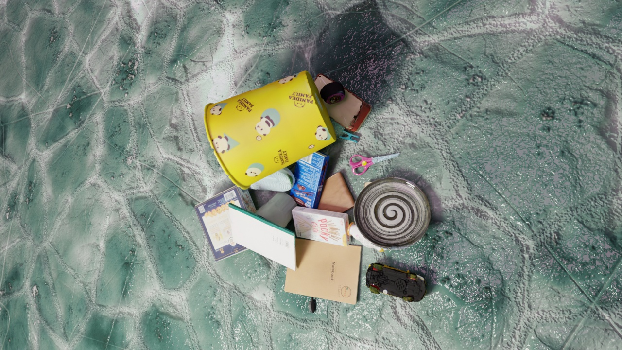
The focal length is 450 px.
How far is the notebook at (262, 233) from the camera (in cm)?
118.8
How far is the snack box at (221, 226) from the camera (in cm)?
131.0
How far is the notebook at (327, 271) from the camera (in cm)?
117.2
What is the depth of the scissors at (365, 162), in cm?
113.1
